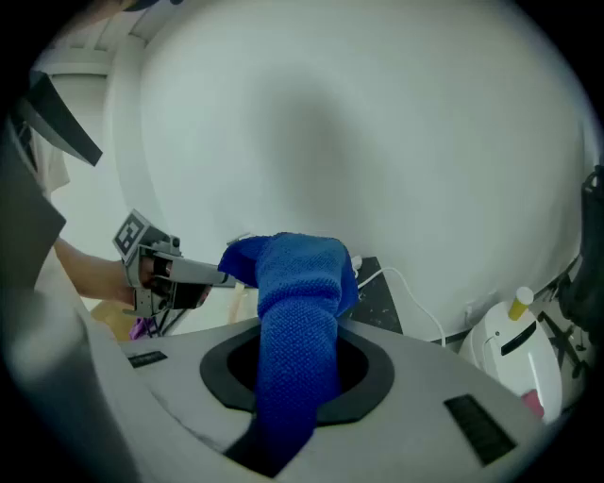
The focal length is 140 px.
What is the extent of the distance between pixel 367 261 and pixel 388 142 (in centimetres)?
40.2

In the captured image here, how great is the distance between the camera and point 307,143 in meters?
0.422

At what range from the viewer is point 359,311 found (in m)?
0.309

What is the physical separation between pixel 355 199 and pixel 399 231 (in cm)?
19.8

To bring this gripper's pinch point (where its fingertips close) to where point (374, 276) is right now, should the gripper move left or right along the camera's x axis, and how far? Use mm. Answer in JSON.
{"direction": "right", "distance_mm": 221}

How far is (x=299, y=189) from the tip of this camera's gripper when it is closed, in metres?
0.435

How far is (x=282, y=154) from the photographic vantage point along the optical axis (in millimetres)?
448

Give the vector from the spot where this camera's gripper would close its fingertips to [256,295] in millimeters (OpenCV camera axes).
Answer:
(-170, 157, 414)

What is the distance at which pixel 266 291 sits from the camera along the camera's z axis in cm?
7.5

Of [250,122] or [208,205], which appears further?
[208,205]

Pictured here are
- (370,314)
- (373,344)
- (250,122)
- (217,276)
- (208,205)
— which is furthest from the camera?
(208,205)

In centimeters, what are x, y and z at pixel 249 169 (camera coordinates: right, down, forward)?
(-19.8, -27.5, 49.1)

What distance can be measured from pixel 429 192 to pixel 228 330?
610 mm

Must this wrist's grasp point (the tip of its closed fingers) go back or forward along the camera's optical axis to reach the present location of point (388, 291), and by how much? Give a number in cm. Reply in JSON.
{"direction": "forward", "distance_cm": 22.9}

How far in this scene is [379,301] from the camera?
31.6cm

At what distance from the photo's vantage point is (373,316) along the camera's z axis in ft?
0.936

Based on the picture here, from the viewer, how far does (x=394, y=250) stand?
0.474 metres

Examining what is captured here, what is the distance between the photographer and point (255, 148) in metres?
0.460

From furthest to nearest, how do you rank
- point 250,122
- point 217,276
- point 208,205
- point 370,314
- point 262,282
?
point 208,205 → point 250,122 → point 370,314 → point 217,276 → point 262,282

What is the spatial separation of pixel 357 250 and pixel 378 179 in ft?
0.840

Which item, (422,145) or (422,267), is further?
(422,267)

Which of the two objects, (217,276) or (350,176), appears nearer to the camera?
(217,276)

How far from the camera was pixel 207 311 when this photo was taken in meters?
0.500

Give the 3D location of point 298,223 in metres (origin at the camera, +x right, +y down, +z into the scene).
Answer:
(-0.012, -0.068, 0.517)

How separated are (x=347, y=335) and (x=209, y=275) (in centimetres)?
18.6

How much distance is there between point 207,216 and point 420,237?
3.002 feet

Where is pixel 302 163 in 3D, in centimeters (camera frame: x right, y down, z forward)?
(0.1, -26.2, 44.5)
